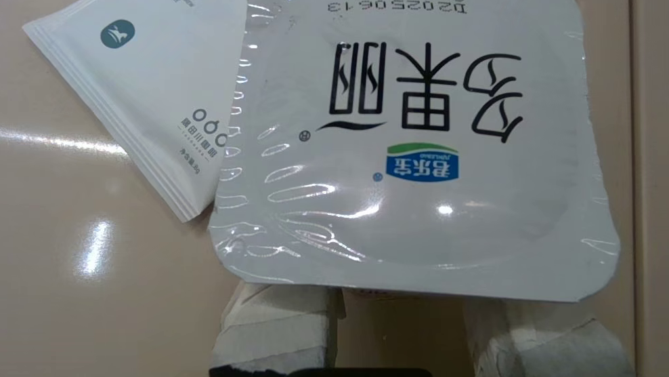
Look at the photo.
Operator: Work out which of point (71, 243) and point (600, 29) is closer to the camera.
Robot: point (600, 29)
Operator: What is the depth value of point (353, 356)? Use meters. Leave out the unit.
Robot: 0.132
Operator: How far is point (79, 339) from me, looking through this camera? Use meters. Leave out the unit.
Robot: 0.137
Operator: What distance is point (133, 193) from the camera at? Use meters. Leave out the unit.
Robot: 0.148
Operator: From this vantage point, how far off is point (111, 248)? Use meters. Leave out the unit.
Robot: 0.144
Operator: what is distance between point (133, 193) and point (71, 243)
Use meters. Leave out the unit.
Robot: 0.025
Operator: Can you tell how far point (194, 230) is from the camera? Use meters. Leave out the unit.
Robot: 0.144
